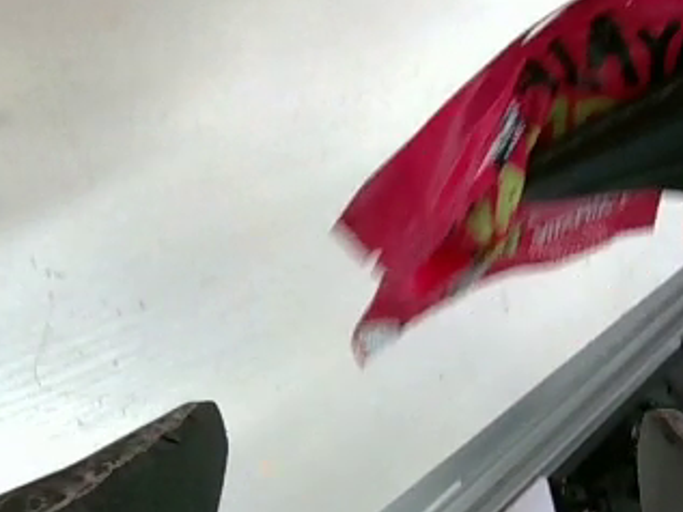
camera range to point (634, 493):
0.530 metres.
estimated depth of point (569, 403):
0.509 metres.
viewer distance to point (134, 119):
0.329 metres.
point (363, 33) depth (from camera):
0.413 metres.
